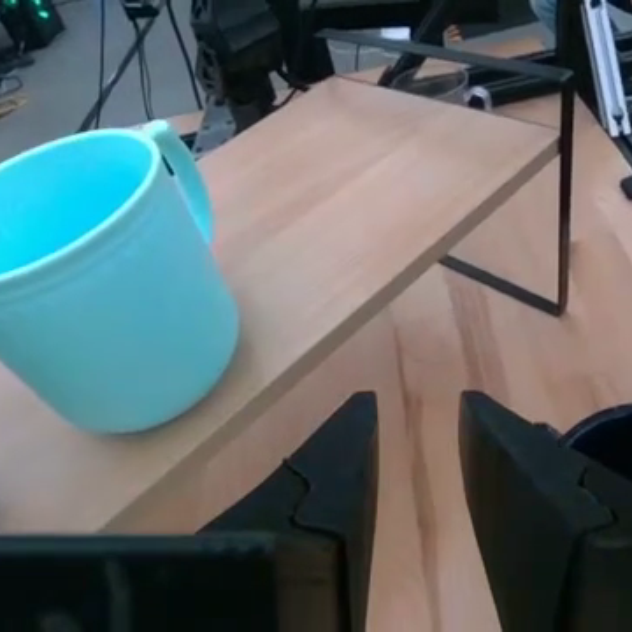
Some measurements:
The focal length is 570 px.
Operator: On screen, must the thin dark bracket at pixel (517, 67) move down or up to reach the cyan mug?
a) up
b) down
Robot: b)
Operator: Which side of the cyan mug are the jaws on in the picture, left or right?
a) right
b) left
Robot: a)
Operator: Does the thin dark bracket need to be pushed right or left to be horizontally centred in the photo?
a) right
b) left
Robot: b)
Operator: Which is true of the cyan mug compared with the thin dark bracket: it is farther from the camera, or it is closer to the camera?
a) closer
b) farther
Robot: a)
